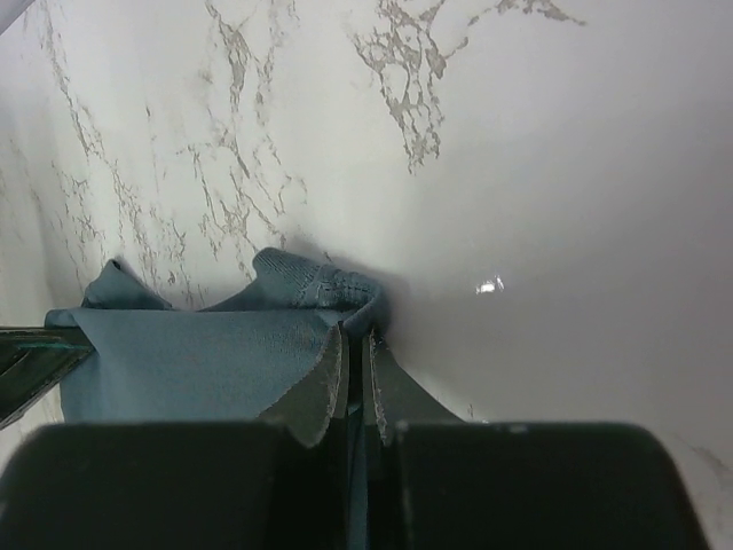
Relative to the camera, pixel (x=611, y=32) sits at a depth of 10.2cm.
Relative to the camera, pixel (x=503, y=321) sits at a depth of 12.8cm.
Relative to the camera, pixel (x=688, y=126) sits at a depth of 9.6cm.
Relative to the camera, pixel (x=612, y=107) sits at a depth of 10.4cm.
